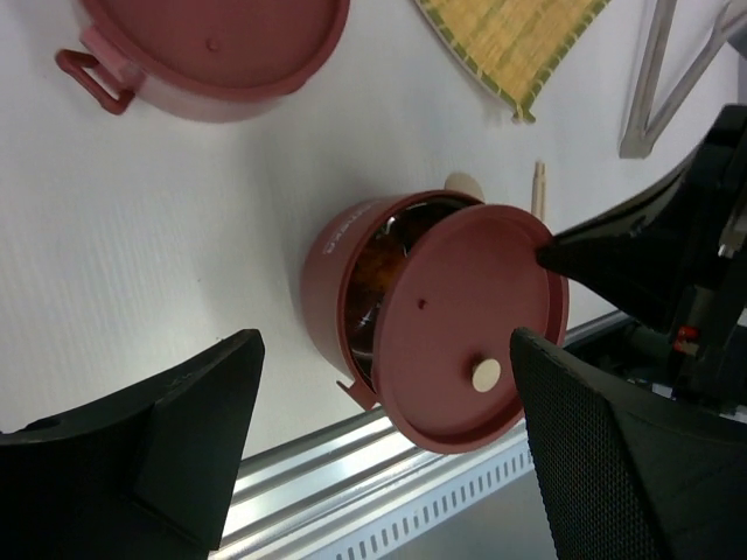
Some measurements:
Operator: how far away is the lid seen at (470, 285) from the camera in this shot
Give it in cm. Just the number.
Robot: 25.9
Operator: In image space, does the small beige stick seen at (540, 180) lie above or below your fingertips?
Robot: above
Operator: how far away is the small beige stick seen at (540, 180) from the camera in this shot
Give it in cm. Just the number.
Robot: 44.2
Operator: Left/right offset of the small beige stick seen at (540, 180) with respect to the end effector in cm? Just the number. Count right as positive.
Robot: 15.3
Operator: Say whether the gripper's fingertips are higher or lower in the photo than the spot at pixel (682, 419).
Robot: higher
